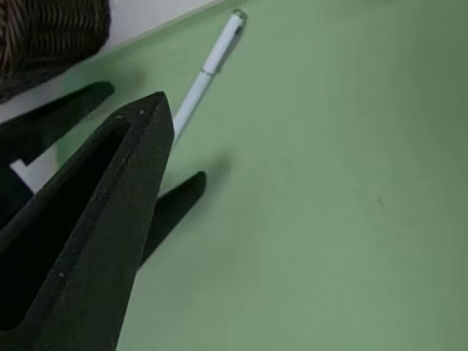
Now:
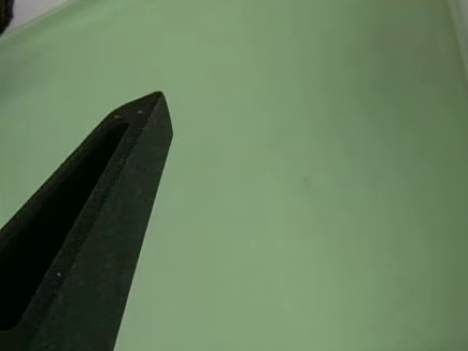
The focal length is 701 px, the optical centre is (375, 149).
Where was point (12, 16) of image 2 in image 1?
[108, 36]
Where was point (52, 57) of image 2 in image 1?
[144, 75]
